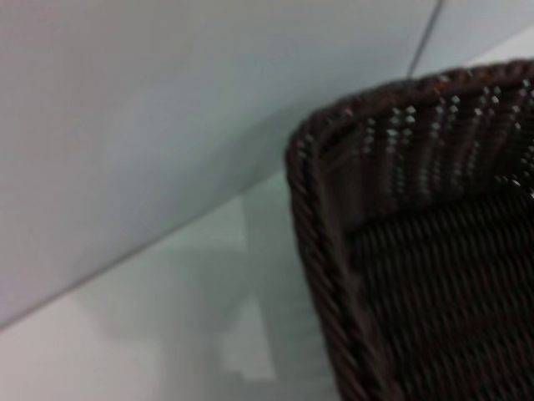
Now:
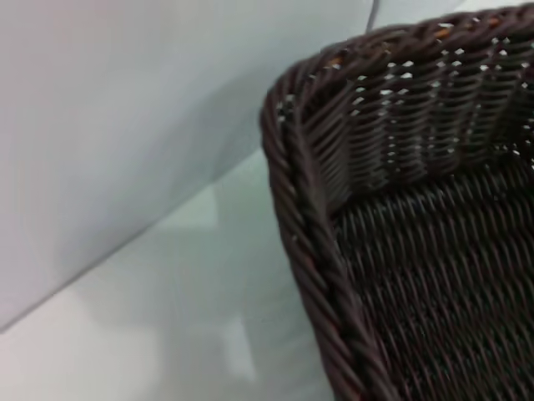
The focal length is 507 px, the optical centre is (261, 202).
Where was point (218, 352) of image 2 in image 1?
[237, 347]
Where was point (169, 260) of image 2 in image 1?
[197, 261]
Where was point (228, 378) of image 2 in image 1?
[245, 371]
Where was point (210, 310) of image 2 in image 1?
[232, 308]
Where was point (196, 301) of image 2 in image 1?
[219, 299]
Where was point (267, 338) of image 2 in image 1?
[282, 337]
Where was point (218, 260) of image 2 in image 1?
[241, 264]
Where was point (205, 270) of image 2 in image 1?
[229, 272]
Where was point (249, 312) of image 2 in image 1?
[266, 312]
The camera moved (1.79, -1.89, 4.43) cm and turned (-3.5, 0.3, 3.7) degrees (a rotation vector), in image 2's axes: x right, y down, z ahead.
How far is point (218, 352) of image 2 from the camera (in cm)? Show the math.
Same point in image 1: (237, 347)
Lens distortion: small
With the camera's turn undone = (237, 347) rotated by (3.5, -0.3, -3.7) degrees = (243, 315)
Shift in y = 315 - 352 = -37 px
Pixels from centre = 315 - 202 = 113 px
Depth = (focal length × move down - pixels from centre × move ahead) / shift = (507 × (-1.89) - 113 × 4.43) / (-37) = (-958.23 - 500.59) / (-37) = -1458.82 / (-37) = 39.4 cm
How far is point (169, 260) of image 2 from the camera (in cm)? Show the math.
Same point in image 1: (197, 261)
Lens distortion: small
With the camera's turn undone = (197, 261) rotated by (3.5, -0.3, -3.7) degrees = (198, 234)
Shift in x = 198 - 169 = 29 px
Pixels from centre = 198 - 261 = -63 px
Depth = (focal length × move right - pixels from centre × move ahead) / shift = (507 × 1.79 - (-63) × 4.43) / 29 = (907.53 - (-279.09)) / 29 = 1186.62 / 29 = 40.9 cm
